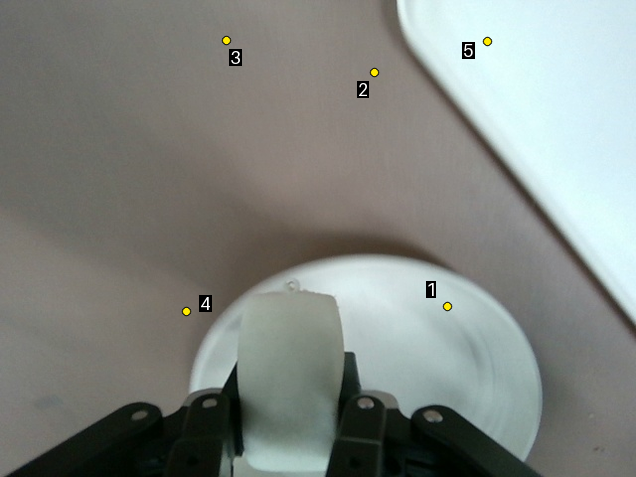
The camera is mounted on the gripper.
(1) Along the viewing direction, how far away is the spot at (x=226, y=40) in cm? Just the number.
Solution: 18.3
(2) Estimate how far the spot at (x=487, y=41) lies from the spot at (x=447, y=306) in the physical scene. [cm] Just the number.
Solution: 13.5
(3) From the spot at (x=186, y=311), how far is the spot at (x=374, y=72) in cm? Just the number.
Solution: 16.9
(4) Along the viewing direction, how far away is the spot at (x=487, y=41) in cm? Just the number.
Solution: 17.5
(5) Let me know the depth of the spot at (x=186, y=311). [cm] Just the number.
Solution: 23.0
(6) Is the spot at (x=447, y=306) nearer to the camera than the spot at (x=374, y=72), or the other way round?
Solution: spot at (x=374, y=72)
